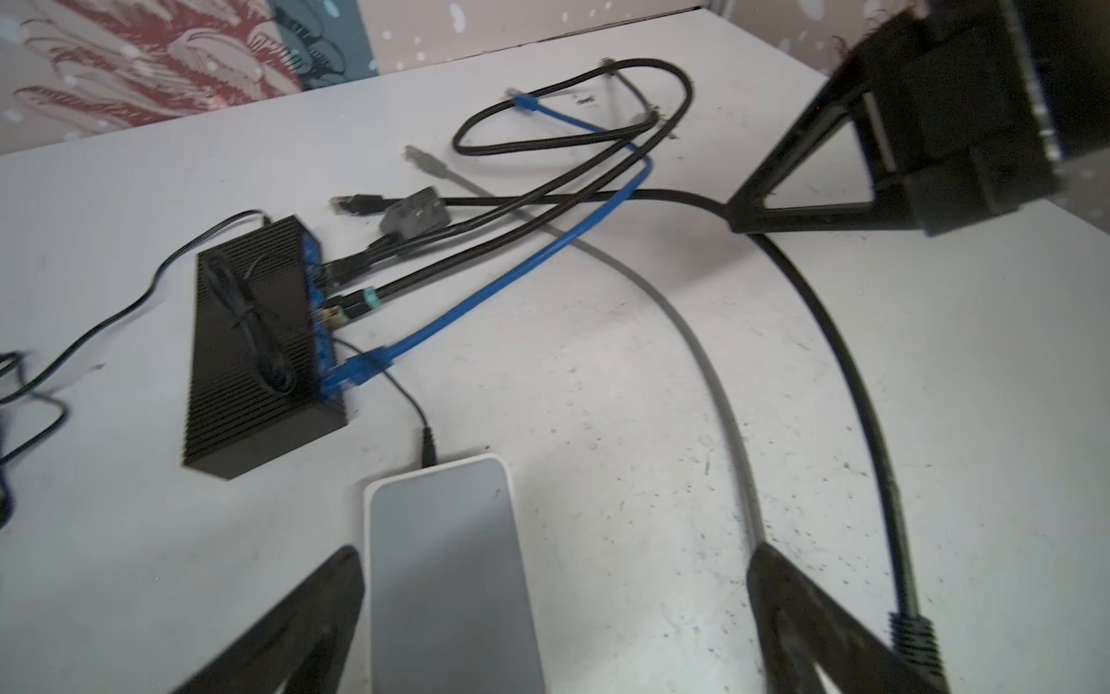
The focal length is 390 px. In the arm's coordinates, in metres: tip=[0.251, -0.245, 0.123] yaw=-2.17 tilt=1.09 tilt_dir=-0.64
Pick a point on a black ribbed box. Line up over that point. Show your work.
Black ribbed box: at (244, 425)
Spot straight below the gripper: (533, 598)
Offset right in the picture ≈ -0.145 m
Offset up in the picture ≈ 0.069 m
Picture right, in the arm's axes = (cos(yaw), sin(yaw)) = (cos(-2.17), sin(-2.17)) = (-0.564, -0.826)
Picture up, in the arm's axes = (-sin(yaw), cos(yaw)) = (0.826, -0.564)
Move = offset right * picture right + offset up * picture up = -0.145 * (-0.564, -0.826) + 0.069 * (0.826, -0.564) = (0.139, 0.081) m
Target = tip + move = (0.251, -0.245) + (0.139, 0.081) = (0.390, -0.164) m
Distance to move = sqrt(0.139^2 + 0.081^2) = 0.161 m
Already lined up (within 0.02 m)? 0.161 >= 0.02, so no
